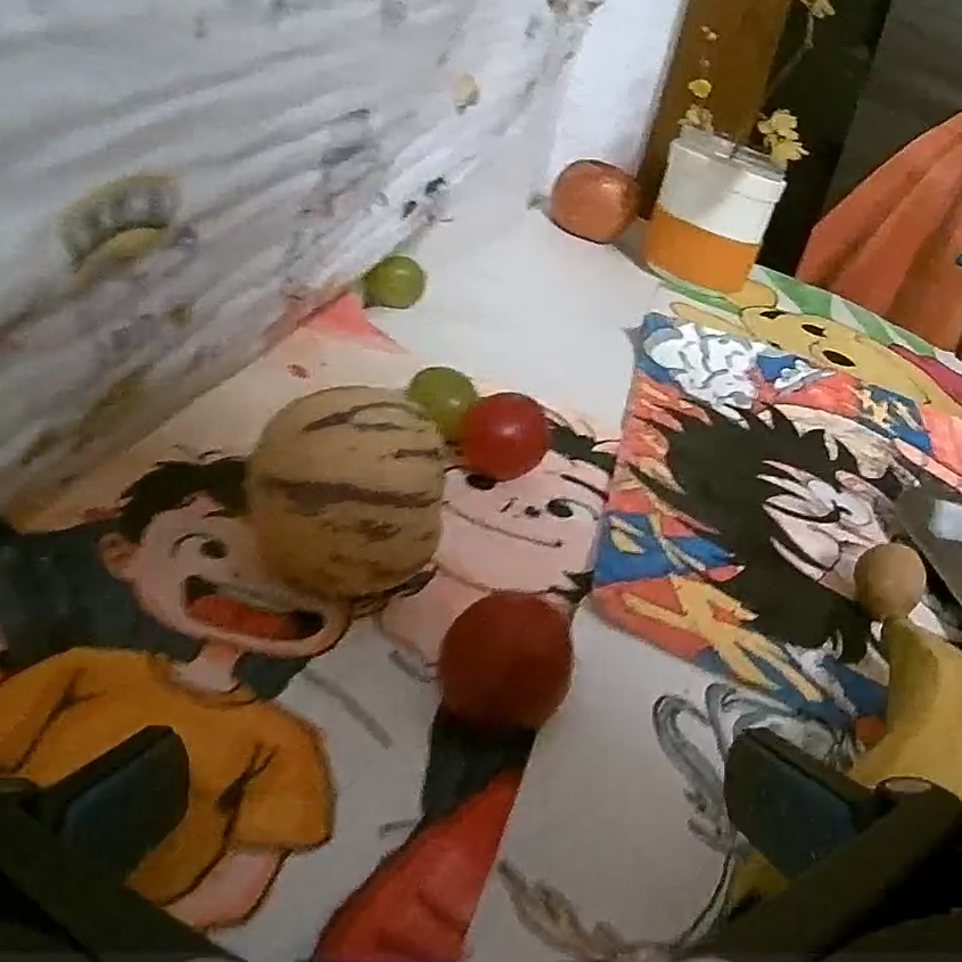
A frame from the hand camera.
> If the camera focused exactly on the green fruit at pixel (451, 386), would the dark red round fruit at pixel (508, 654) be blurred because it lies behind the focus or in front of the focus?
in front of the focus
> If the two were slid sideways, each keeping its distance from the camera, until they overlapped in the picture, which of the green fruit at pixel (451, 386) or the dark red round fruit at pixel (508, 654) would be partly hidden?
the green fruit
> After turning this image a quarter turn clockwise, is the striped melon at pixel (344, 474) below or above the dark red round fruit at pixel (508, 654)?
above
> Which direction should a lid resting on the striped melon at pixel (344, 474) be shifted in the image to cover the dark red round fruit at pixel (508, 654) instead, left or right?
right
